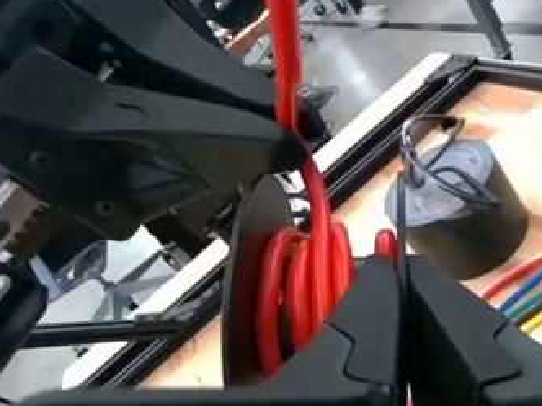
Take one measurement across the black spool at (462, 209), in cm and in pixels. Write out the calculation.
True span: about 11.8 cm
Edges: (444, 145), (481, 275)
Apparent span = sqrt((481 - 444)^2 + (275 - 145)^2) = 135 px
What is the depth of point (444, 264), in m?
0.450
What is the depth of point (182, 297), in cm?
69.3
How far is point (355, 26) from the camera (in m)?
4.260
